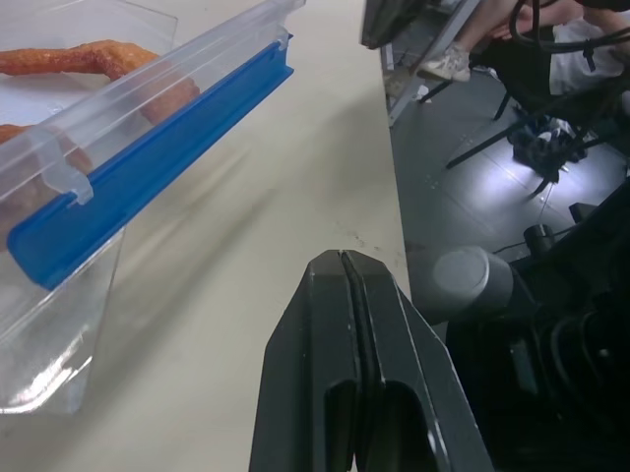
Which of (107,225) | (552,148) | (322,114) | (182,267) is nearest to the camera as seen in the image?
(107,225)

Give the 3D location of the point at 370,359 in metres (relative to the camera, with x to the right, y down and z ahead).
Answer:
(0.009, 0.019, 0.061)

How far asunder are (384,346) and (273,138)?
0.669 ft

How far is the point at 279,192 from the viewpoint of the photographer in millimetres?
224

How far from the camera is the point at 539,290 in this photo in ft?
1.42

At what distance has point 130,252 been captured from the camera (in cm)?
17.5

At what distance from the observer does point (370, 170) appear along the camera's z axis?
10.15 inches

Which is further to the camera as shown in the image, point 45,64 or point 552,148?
point 552,148

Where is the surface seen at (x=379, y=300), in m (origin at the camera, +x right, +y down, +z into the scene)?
(0.012, 0.011, 0.071)

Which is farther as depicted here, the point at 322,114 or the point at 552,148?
the point at 552,148

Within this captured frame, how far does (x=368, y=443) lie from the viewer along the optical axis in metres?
0.06

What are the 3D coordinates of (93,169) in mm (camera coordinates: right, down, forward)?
(-72, -22, 125)

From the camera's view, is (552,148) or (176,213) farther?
(552,148)

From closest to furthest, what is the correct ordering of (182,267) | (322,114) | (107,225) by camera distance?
(107,225) < (182,267) < (322,114)

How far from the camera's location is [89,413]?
139 millimetres

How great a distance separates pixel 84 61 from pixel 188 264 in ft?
0.40

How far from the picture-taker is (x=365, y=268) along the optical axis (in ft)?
0.27

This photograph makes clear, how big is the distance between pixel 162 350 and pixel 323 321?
11.6cm

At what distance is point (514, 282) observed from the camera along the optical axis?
0.43 metres

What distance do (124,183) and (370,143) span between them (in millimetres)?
183

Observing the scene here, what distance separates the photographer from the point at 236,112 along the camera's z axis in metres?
0.18

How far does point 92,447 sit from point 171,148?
4.32 inches

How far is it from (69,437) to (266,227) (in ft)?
0.40
